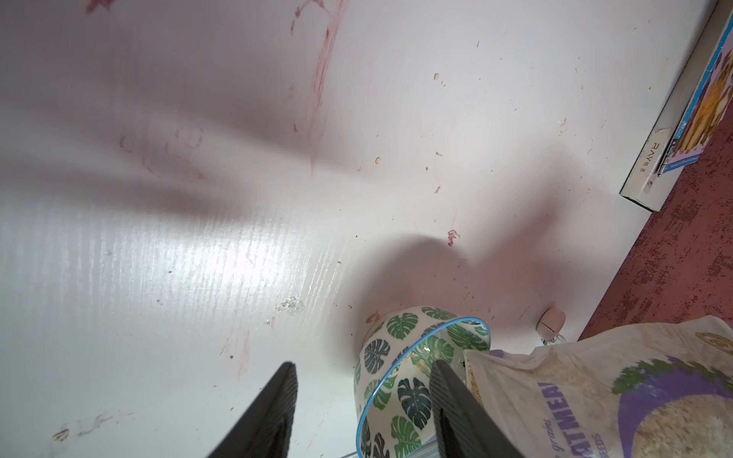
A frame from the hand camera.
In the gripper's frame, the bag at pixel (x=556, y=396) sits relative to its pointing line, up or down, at 7.6cm down.
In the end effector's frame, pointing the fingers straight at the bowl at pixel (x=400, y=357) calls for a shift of 2.2cm right and 4.5cm down.
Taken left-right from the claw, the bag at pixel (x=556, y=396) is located 12.3cm right.
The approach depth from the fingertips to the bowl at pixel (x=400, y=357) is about 4.1cm.
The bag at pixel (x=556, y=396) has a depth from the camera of 16.4cm.
